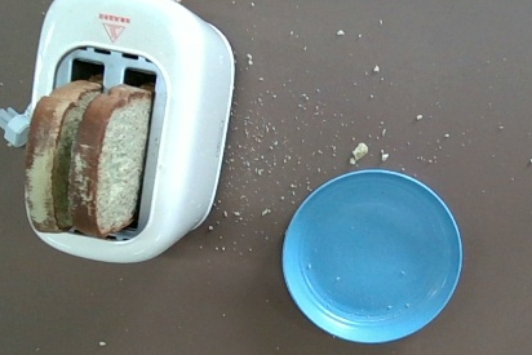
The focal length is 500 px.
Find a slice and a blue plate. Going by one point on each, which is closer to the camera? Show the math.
Slice: pixel (111, 136), depth ≈ 33.3 cm
Blue plate: pixel (373, 253), depth ≈ 56.7 cm
Compare the depths: 33.3 < 56.7
Closer: slice
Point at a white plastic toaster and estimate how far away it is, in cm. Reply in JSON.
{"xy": [125, 34], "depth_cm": 37.6}
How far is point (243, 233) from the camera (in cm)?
56.9
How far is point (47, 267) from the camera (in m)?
0.58
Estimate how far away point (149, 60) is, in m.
0.38
